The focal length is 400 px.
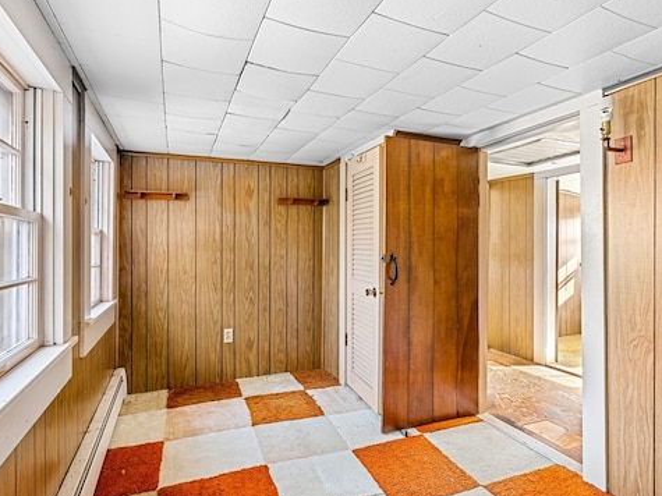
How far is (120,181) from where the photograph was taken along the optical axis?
3.15m

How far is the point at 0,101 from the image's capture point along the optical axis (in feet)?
4.41

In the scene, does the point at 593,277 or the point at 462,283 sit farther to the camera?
the point at 462,283

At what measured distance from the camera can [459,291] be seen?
271cm

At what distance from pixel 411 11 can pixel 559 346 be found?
444cm

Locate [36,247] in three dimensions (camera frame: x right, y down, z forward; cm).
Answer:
(-107, 0, 148)

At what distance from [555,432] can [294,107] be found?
2.50 m

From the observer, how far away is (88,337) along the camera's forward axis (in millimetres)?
1969

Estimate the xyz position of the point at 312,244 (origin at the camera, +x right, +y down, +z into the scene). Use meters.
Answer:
(-0.17, -0.03, 3.73)

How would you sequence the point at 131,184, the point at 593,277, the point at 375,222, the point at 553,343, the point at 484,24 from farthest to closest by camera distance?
the point at 553,343 > the point at 131,184 > the point at 375,222 > the point at 593,277 > the point at 484,24

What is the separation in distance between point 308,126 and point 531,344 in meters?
3.09

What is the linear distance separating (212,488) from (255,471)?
228 millimetres

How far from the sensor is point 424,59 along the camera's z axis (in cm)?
158

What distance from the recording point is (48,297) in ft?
5.00

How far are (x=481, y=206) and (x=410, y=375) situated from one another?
124 centimetres

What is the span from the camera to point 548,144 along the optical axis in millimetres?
2990

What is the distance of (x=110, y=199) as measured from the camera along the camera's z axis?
2.90 meters

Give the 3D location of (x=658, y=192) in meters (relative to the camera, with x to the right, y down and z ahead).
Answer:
(1.39, -0.23, 1.69)

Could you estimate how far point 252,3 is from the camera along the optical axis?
3.99ft

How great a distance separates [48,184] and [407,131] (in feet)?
6.53

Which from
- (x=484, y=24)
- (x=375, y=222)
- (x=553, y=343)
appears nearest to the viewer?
(x=484, y=24)

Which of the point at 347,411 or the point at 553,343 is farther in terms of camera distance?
the point at 553,343

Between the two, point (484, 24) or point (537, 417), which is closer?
point (484, 24)
